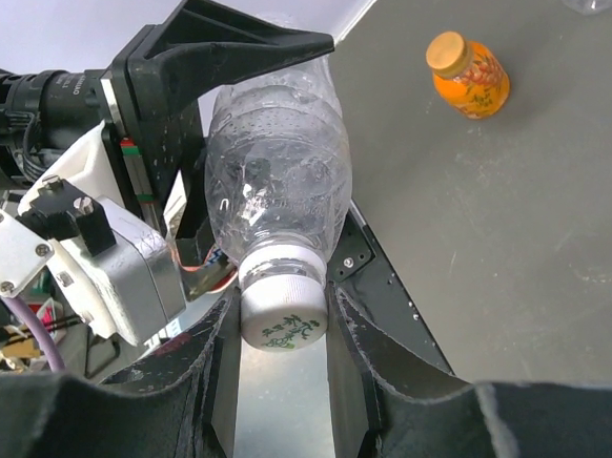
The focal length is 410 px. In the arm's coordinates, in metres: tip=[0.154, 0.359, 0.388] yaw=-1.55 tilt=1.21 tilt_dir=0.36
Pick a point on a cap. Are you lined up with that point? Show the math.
Cap: pixel (284, 310)
Spot straight below the gripper: (527, 311)
Offset right in the image: about 0.013 m (measured in the arm's xy plane; from this camera angle, the point appears left of the landing spot)
Offset up in the image: about -0.007 m
Image right, in the arm's axes = (cos(yaw), sin(yaw)) = (cos(-1.55), sin(-1.55)) = (0.021, -1.000)
Image up, in the arm's axes = (-sin(yaw), cos(yaw)) = (1.000, 0.021)
Move = offset right * image right + offset up * image up = 0.013 * (0.021, -1.000) + (-0.007) * (1.000, 0.021) = (-0.007, -0.013) m
Goal = tip + move = (0.154, 0.359) + (-0.007, -0.013) = (0.147, 0.346) m
Distance to move = sqrt((-0.007)^2 + (-0.013)^2) = 0.015 m
Lined up (within 0.02 m)? 0.015 < 0.02, so yes
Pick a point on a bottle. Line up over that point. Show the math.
Bottle: pixel (471, 80)
Spot straight below the gripper: (527, 311)
Offset right in the image: about -0.011 m
Offset up in the image: about 0.232 m
Image right, in the arm's axes = (cos(yaw), sin(yaw)) = (cos(-1.55), sin(-1.55)) = (0.021, -1.000)
Image up, in the arm's axes = (-sin(yaw), cos(yaw)) = (1.000, 0.021)
Move = offset right * image right + offset up * image up = -0.011 * (0.021, -1.000) + 0.232 * (1.000, 0.021) = (0.232, 0.016) m
Goal = tip + move = (0.154, 0.359) + (0.232, 0.016) = (0.386, 0.375) m
Distance to move = sqrt(0.232^2 + 0.016^2) = 0.233 m
Lined up already (within 0.02 m)? 0.233 >= 0.02, so no
